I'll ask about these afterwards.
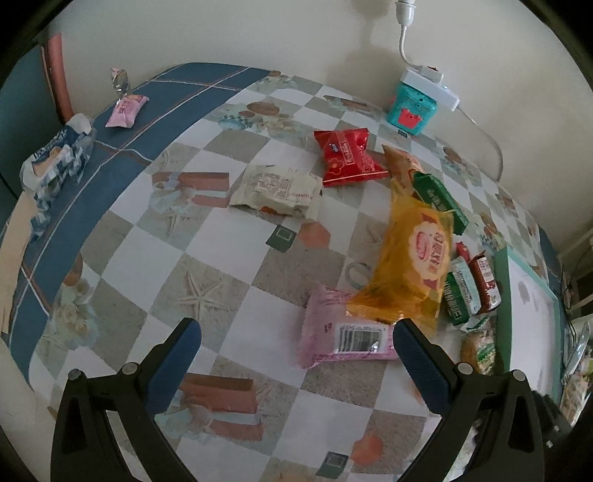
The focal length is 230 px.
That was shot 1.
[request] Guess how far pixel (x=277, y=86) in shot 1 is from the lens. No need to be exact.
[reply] 35 cm
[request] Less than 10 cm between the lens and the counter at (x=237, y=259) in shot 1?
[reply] nope
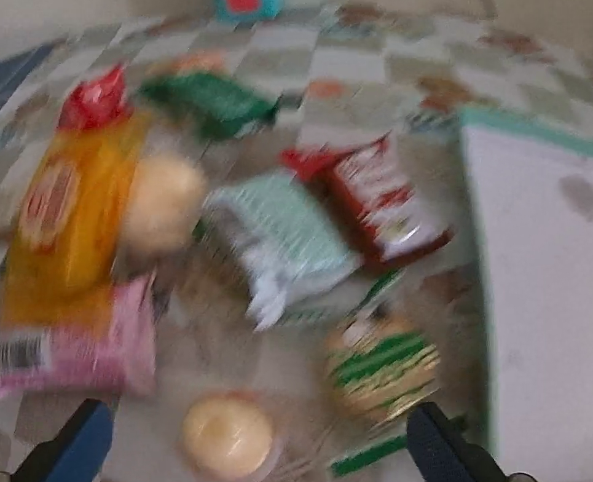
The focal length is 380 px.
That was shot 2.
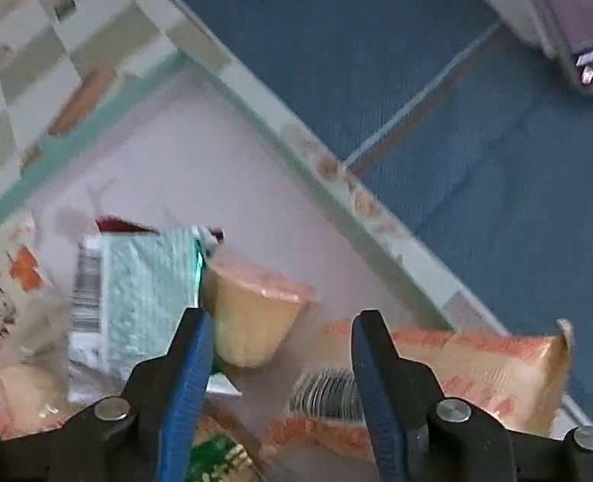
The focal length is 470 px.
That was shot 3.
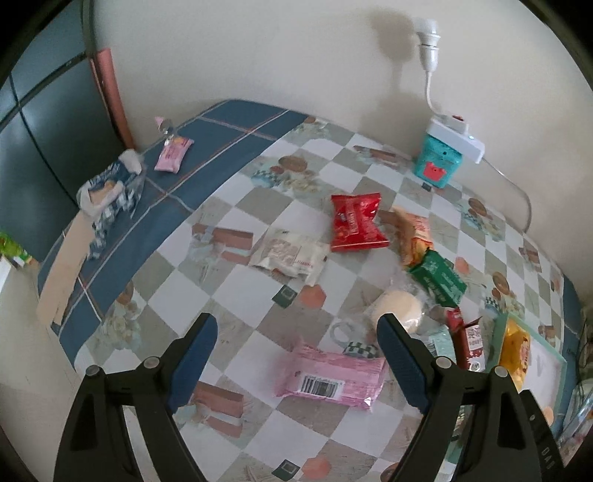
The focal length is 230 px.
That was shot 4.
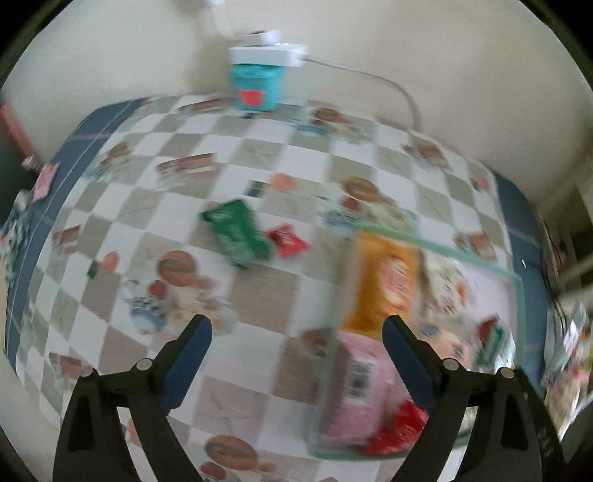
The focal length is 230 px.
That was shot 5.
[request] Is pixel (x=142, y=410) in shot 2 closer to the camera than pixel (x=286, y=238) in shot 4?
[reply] yep
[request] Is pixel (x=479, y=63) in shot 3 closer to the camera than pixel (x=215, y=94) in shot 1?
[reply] yep
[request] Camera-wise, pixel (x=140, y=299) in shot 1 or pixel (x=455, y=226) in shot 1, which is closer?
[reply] pixel (x=140, y=299) in shot 1
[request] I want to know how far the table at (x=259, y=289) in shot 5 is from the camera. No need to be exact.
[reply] 22 cm
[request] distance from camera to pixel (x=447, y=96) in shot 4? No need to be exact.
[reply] 27 cm
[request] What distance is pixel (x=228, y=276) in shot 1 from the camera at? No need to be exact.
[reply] 18 cm
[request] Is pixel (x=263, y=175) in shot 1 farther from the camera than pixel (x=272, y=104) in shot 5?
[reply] nope
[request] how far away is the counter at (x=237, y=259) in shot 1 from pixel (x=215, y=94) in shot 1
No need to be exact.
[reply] 33 cm
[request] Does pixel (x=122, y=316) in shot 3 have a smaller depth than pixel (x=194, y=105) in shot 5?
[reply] yep
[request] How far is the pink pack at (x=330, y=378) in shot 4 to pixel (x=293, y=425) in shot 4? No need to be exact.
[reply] 7 cm
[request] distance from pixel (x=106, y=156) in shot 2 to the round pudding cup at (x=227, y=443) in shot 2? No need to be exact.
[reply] 13 cm
